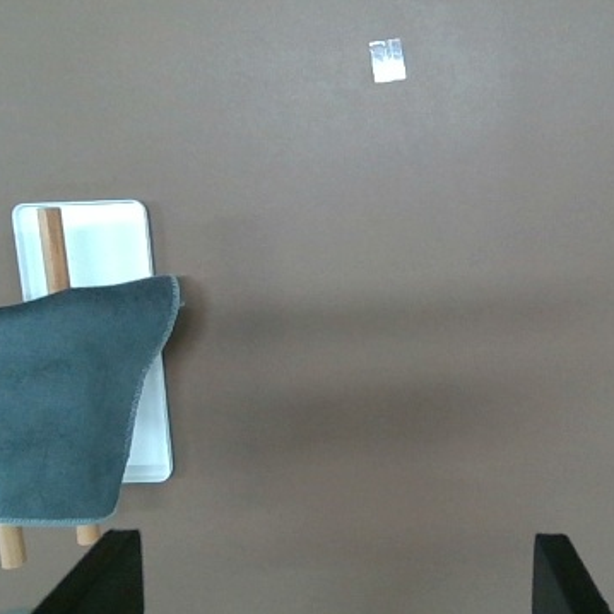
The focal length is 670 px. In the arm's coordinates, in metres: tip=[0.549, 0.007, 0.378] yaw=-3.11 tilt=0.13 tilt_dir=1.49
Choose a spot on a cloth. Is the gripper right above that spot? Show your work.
Cloth: pixel (50, 409)
Spot straight below the gripper: (376, 270)
Error right in the picture ~ -0.215 m
Error up in the picture ~ -0.067 m
Picture right, in the arm's axes = (cos(yaw), sin(yaw)) = (cos(-3.11), sin(-3.11)) = (-1.000, -0.032)
Picture up, in the arm's axes = (-sin(yaw), cos(yaw)) = (0.032, -1.000)
Move = error right * picture right + error up * picture up = -0.215 * (-1.000, -0.032) + (-0.067) * (0.032, -1.000) = (0.213, 0.074) m
New position = tip + move = (0.549, 0.007) + (0.213, 0.074) = (0.762, 0.081) m
Length of the move = sqrt(0.213**2 + 0.074**2) = 0.225 m
Lined up (within 0.02 m)? 0.225 >= 0.02, so no
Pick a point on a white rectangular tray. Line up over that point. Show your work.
White rectangular tray: pixel (105, 240)
Spot straight below the gripper: (376, 270)
Error right in the picture ~ -0.218 m
Error up in the picture ~ 0.030 m
Picture right, in the arm's axes = (cos(yaw), sin(yaw)) = (cos(-3.11), sin(-3.11)) = (-1.000, -0.032)
Picture up, in the arm's axes = (-sin(yaw), cos(yaw)) = (0.032, -1.000)
Move = error right * picture right + error up * picture up = -0.218 * (-1.000, -0.032) + 0.030 * (0.032, -1.000) = (0.219, -0.023) m
New position = tip + move = (0.549, 0.007) + (0.219, -0.023) = (0.768, -0.016) m
Length of the move = sqrt(0.219**2 + (-0.023)**2) = 0.220 m
Lined up before the move (within 0.02 m)? 0.220 >= 0.02, so no
